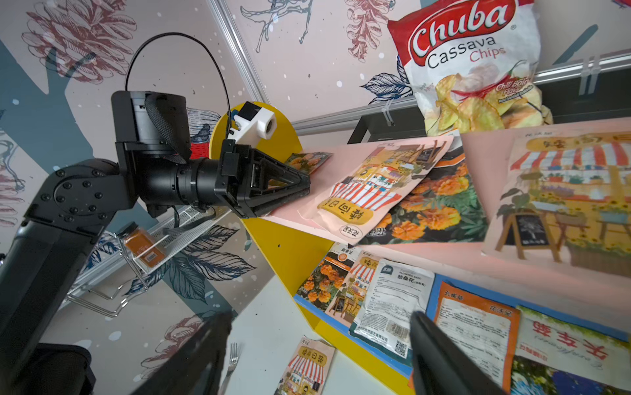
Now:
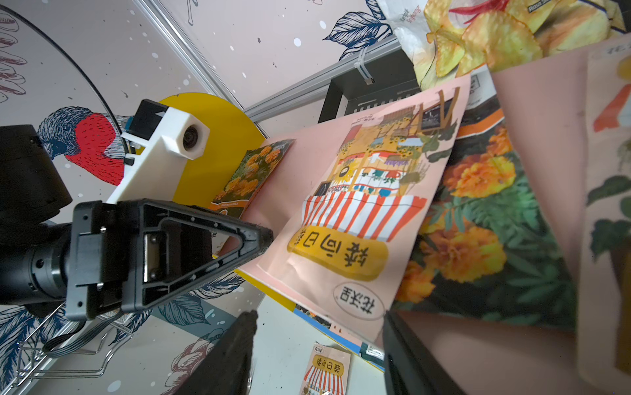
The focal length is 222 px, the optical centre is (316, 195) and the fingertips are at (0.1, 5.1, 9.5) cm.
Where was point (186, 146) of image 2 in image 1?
[266, 130]
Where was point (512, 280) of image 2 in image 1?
[463, 227]
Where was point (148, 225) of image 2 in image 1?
[254, 160]
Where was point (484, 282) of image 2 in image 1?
[449, 228]
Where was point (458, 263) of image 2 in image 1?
[437, 222]
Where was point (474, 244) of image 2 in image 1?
[445, 214]
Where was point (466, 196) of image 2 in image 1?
[442, 194]
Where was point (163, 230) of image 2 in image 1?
[260, 165]
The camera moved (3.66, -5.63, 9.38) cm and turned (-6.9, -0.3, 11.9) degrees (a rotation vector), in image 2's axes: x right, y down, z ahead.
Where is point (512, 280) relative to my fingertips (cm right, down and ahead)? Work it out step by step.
In image 1: (463, 227)
Lens distortion: small
With the camera's turn undone = (463, 227) rotated by (6.9, 0.3, -11.9) degrees = (465, 169)
Parallax in y = 169 - 280 = -111 px
Pixels from centre = 169 - 195 = -26 px
Depth = (focal length * move down - pixels from centre * move ahead) / parallax = (222 * (-5.63) - (-26) * 9.38) / (-111) = (-1249.86 - (-243.88)) / (-111) = -1005.98 / (-111) = 9.1 cm
Right of the camera ~ 8.1 cm
Down from the camera ~ 3.3 cm
From the fingertips = (right, down, depth) - fingertips = (8.1, 3.3, 9.1) - (0.1, 5.1, 9.5) = (8.0, -1.8, -0.4) cm
Between the fingers? no
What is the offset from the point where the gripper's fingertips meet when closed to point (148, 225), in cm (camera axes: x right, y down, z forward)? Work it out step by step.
In image 1: (254, 160)
Lens distortion: small
With the camera's turn undone = (254, 160) rotated by (6.9, 0.3, -11.9) degrees = (245, 146)
Parallax in x = 245 - 148 = 97 px
Pixels from centre = 245 - 316 = -71 px
Depth = (focal length * move right - pixels from centre * move ahead) / parallax = (222 * 3.66 - (-71) * 9.38) / 97 = (812.52 - (-665.98)) / 97 = 1478.5 / 97 = 15.2 cm
Right of the camera = (x - centre x) * depth / focal length = (148 - 316) * 15.2 / 222 = -11.5 cm
Down from the camera = (y - centre y) * depth / focal length = (225 - 195) * 15.2 / 222 = 2.1 cm
From the fingertips = (right, down, depth) - fingertips = (-11.5, 2.1, 15.2) - (0.1, 5.1, 9.5) = (-11.6, -3.0, 5.7) cm
Between the fingers? no
